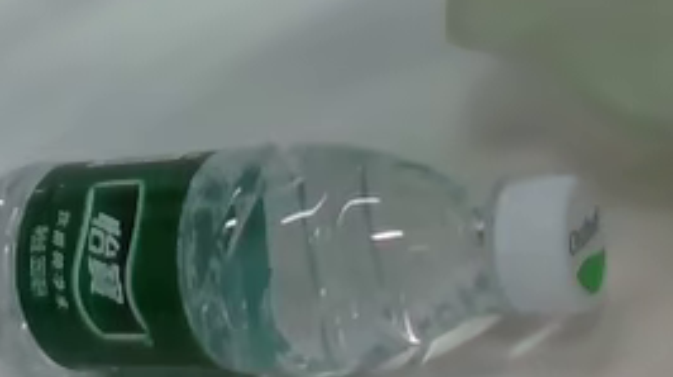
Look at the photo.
In which direction, rightward or leftward from the camera, would a sideways sweep of the bottle at pixel (307, 264) bring it into contact with the white cap at pixel (547, 246)?
Answer: Rightward
To crop this photo so the white cap at pixel (547, 246) stays in but the bottle at pixel (307, 264) is cut off, which side should I trim from, right or left?
Answer: Left
To describe the bottle at pixel (307, 264) compared to the white cap at pixel (547, 246) in real life, which word is accurate, bigger or smaller?
Answer: Bigger
Claim one: the white cap at pixel (547, 246) is bigger than the bottle at pixel (307, 264). Claim two: the bottle at pixel (307, 264) is bigger than the white cap at pixel (547, 246). Which claim is false, claim one or claim two?
Answer: Claim one
